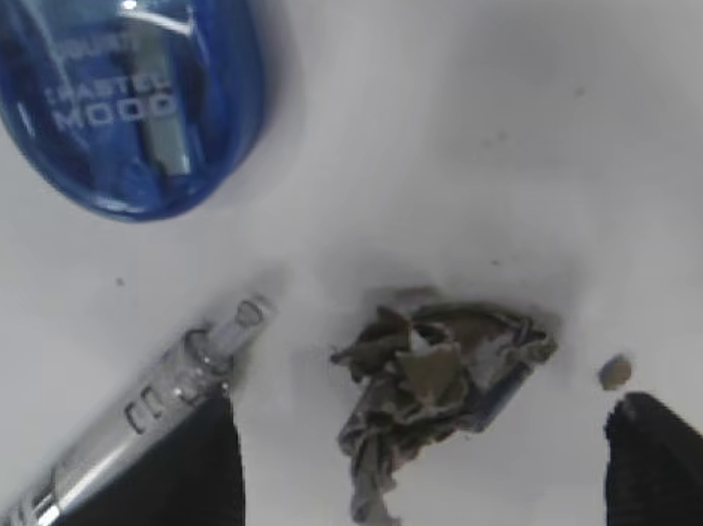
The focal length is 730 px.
If the picture were mirrored vertically, on which side of the blue pencil sharpener @ (117,41) would the tiny scrap @ (440,366) show up, left or right? Answer: right
For the blue pencil sharpener @ (117,41) to stay on its side of the gripper but get farther away, must it move left or right in the camera's view? Answer: left
